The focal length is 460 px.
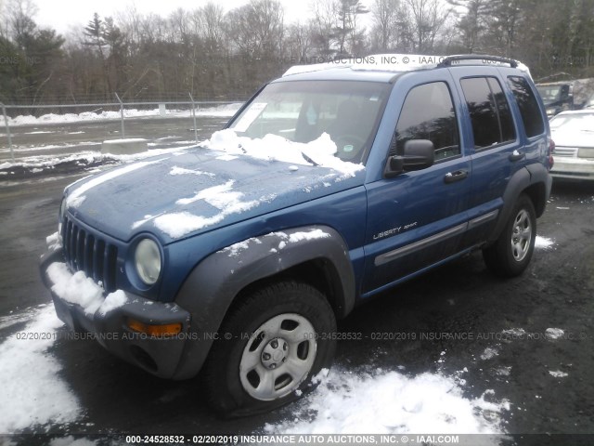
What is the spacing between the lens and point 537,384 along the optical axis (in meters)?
2.95

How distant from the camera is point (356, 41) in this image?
40094 millimetres

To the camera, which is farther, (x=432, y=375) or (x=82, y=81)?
(x=82, y=81)

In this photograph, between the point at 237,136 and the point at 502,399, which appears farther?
the point at 237,136

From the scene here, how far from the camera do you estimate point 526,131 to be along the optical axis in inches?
169

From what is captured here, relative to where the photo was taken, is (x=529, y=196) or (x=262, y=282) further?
(x=529, y=196)

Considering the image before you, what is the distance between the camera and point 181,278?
7.20ft

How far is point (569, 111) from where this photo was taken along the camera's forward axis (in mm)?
9984

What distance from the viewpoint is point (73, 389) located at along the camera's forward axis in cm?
288

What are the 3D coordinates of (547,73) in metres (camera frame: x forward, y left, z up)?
(36.84, -19.86, 11.83)

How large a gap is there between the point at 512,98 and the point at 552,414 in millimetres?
2761

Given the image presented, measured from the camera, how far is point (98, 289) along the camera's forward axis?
96.9 inches

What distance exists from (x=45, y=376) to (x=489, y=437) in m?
2.71

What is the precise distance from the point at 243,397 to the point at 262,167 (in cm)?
138

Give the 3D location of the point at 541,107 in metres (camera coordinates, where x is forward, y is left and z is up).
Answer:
(4.61, -2.43, 1.15)

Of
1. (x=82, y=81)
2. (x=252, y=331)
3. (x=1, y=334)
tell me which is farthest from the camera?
(x=82, y=81)

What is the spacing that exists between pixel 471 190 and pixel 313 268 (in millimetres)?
1581

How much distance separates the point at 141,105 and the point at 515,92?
27538 millimetres

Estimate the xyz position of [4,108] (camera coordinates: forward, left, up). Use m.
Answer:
(10.92, 6.89, 2.70)

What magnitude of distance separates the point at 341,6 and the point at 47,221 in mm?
43031

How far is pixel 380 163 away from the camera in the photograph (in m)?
2.96

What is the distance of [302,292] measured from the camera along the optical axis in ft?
8.48

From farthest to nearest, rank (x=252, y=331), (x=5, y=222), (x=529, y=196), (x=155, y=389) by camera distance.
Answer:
1. (x=5, y=222)
2. (x=529, y=196)
3. (x=155, y=389)
4. (x=252, y=331)
